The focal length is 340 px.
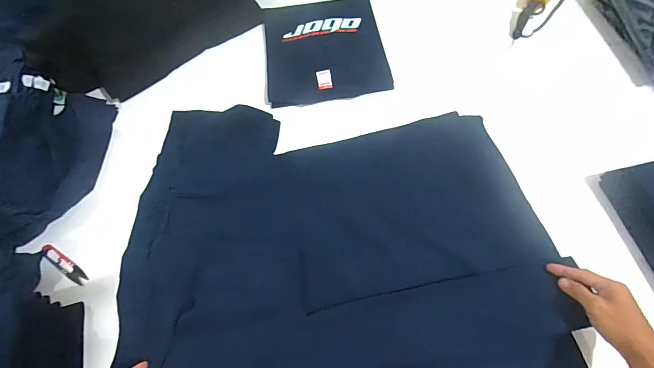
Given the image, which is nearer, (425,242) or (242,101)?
(425,242)

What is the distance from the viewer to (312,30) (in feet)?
2.748

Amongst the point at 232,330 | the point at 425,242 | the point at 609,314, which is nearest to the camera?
the point at 609,314

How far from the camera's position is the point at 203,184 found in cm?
66.1

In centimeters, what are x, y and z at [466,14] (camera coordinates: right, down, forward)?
(35.9, -43.8, 85.4)

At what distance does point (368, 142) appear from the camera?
2.399ft

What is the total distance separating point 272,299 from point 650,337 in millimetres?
534

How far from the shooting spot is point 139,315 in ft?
1.912

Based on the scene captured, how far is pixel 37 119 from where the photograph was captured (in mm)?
732

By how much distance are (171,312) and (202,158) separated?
0.290 m

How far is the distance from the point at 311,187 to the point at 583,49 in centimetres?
72.0

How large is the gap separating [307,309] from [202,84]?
57.5 centimetres

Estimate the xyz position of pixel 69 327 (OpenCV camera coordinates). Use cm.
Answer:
(-43.9, 24.5, 58.7)

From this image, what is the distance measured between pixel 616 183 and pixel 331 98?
57.9 cm

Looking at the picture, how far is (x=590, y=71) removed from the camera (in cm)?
75.8

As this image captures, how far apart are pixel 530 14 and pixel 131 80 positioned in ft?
3.134

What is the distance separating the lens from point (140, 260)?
0.620 metres

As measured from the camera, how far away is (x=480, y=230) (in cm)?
61.0

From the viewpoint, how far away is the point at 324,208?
2.246 feet

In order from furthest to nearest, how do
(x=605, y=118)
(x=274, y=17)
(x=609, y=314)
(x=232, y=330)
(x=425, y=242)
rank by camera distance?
(x=274, y=17) → (x=605, y=118) → (x=425, y=242) → (x=232, y=330) → (x=609, y=314)

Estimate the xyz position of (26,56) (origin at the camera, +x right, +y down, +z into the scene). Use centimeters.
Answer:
(-65.8, -28.1, 74.1)

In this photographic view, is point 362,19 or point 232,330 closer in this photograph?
point 232,330

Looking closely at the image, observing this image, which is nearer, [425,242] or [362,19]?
[425,242]
